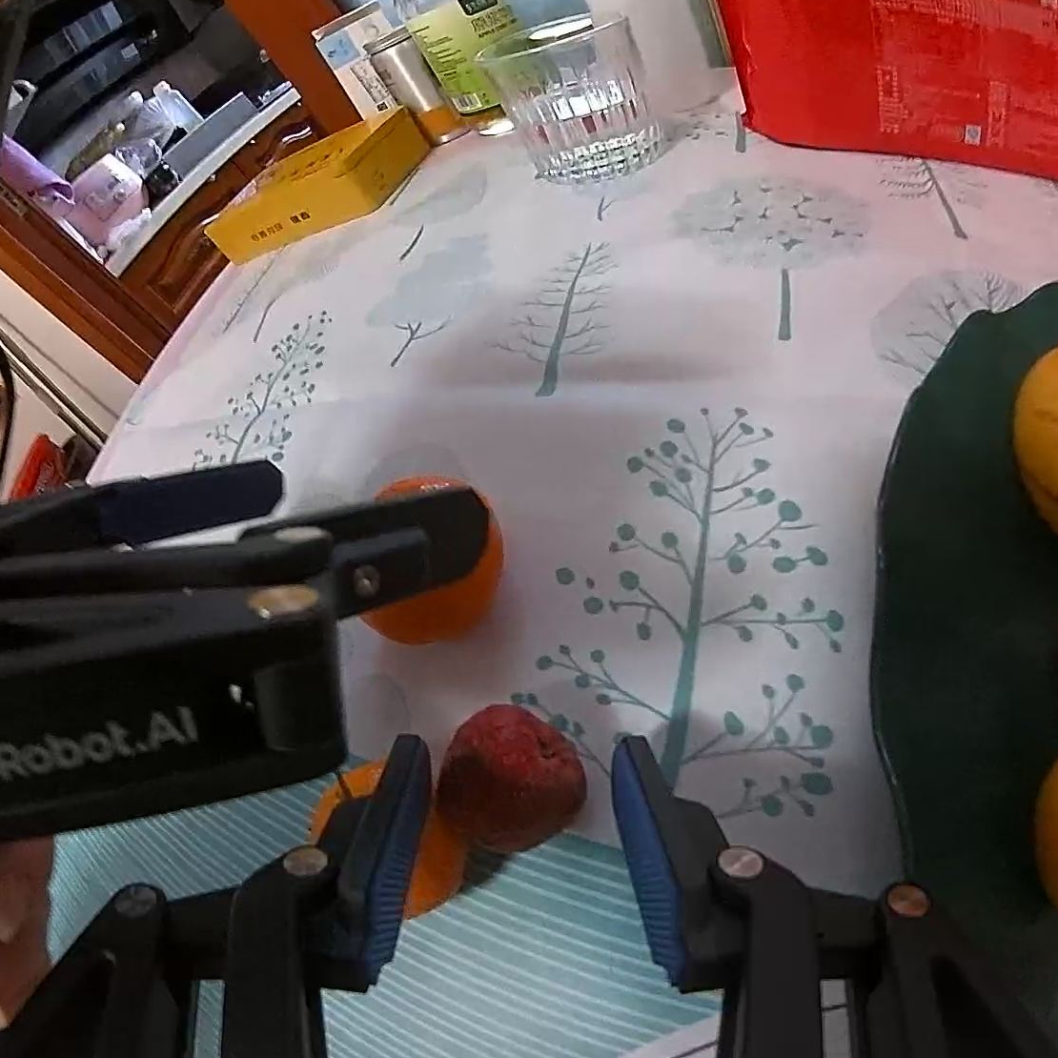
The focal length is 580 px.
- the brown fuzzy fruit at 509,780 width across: 3 cm
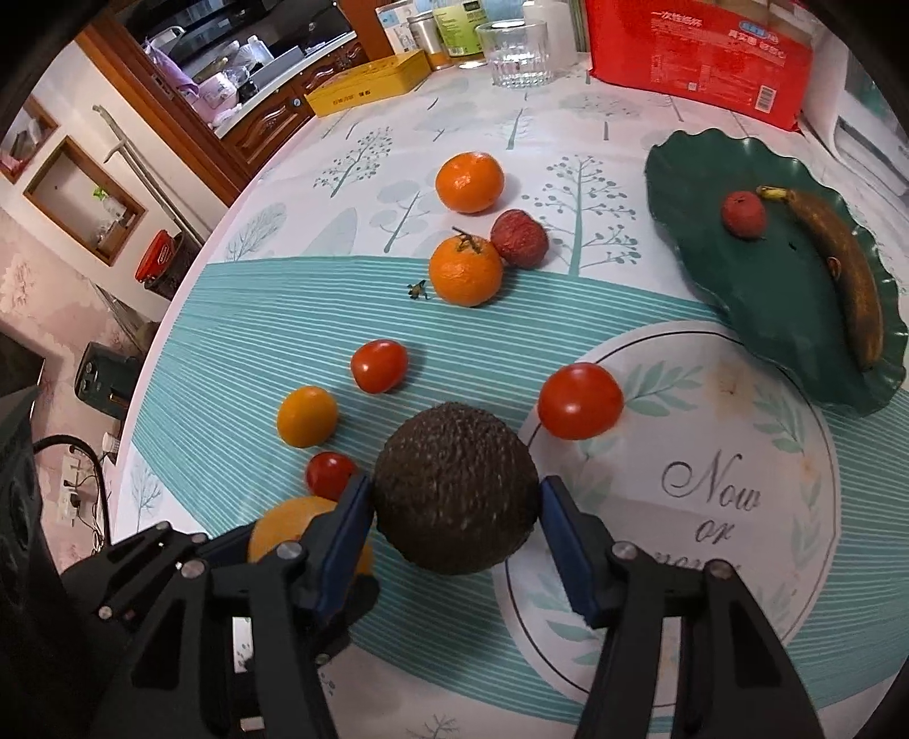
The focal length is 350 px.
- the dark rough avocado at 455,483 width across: 6 cm
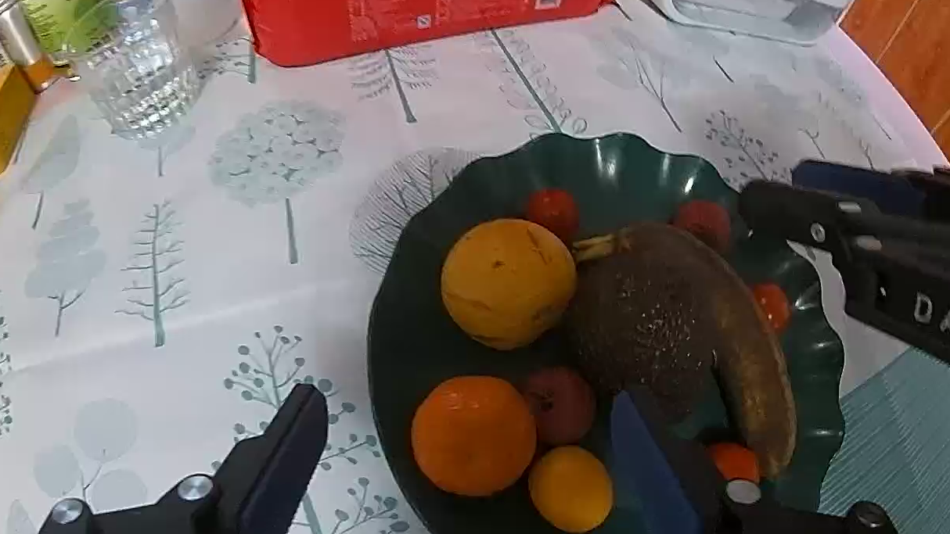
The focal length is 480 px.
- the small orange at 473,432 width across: 5 cm
